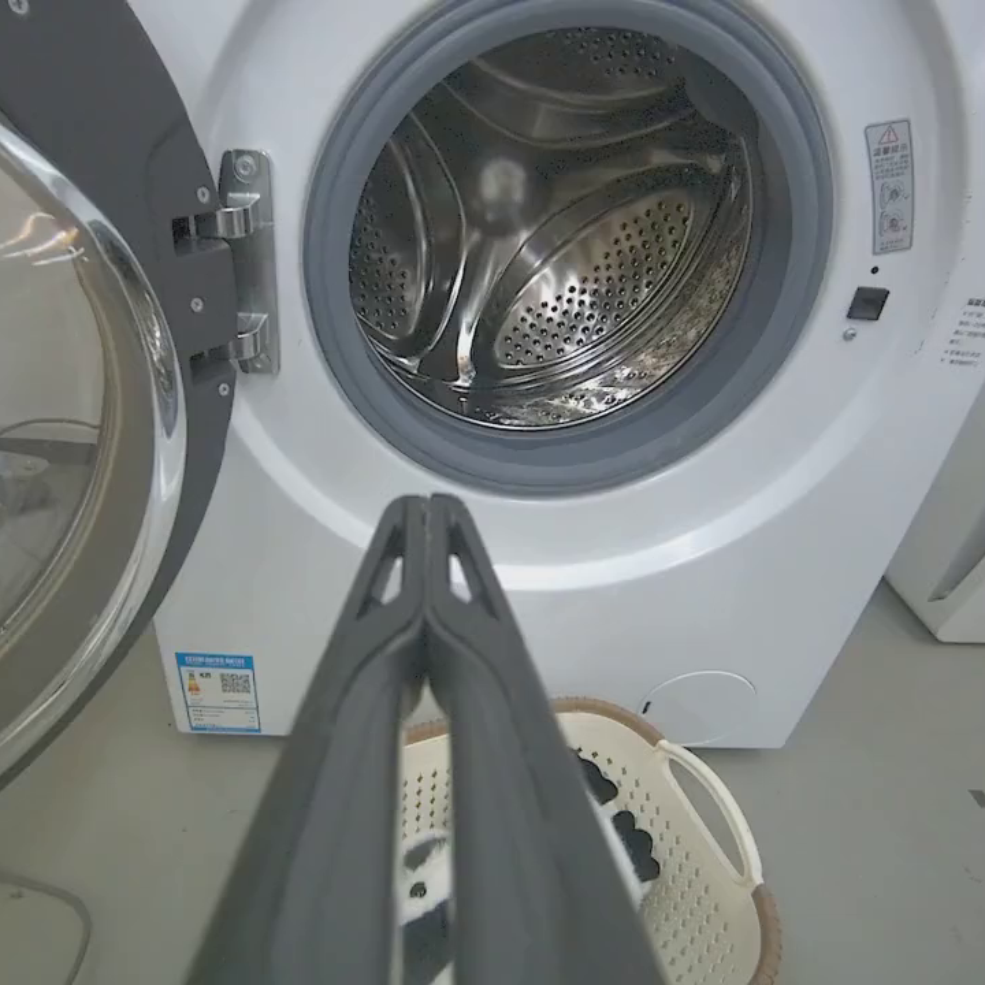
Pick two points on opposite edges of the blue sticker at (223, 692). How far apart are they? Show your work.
True size: about 7.0 cm
Endpoints: (181, 692), (256, 692)
Size in pixels = 256 - 181 = 75 px
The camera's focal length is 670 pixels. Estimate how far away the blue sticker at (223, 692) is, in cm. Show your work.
Distance from the camera = focal length * true size / size in pixels = 670 * 7.0 / 75 = 62.5 cm
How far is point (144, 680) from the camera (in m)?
0.73
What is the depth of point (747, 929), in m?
0.42
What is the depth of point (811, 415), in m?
0.49
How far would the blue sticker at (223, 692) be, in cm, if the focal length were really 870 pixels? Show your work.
Distance from the camera = focal length * true size / size in pixels = 870 * 7.0 / 75 = 81.2 cm
